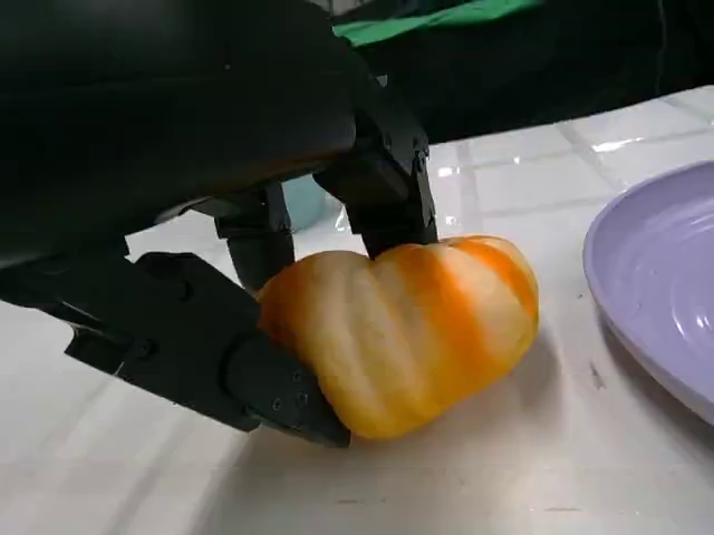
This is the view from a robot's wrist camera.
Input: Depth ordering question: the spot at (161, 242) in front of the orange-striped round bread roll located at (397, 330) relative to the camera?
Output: no
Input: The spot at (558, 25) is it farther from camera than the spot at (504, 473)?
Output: yes
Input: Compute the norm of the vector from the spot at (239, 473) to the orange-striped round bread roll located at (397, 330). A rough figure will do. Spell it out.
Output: eight centimetres
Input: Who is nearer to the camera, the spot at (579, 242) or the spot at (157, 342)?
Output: the spot at (157, 342)
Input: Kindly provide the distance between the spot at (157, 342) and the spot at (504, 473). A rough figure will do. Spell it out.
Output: ten centimetres
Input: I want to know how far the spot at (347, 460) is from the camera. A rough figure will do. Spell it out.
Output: fourteen centimetres
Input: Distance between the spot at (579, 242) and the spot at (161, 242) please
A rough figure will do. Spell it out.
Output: thirty-one centimetres
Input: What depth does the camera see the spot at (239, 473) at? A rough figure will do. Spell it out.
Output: fifteen centimetres
